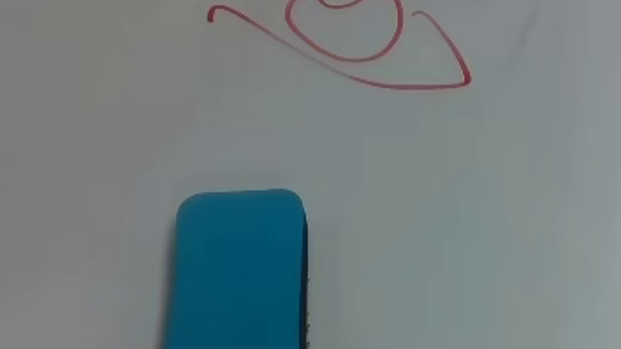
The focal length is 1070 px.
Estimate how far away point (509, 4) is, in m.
0.600
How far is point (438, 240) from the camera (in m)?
0.494
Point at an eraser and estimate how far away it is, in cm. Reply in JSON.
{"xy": [234, 326], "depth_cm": 45.0}
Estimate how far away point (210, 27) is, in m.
0.587
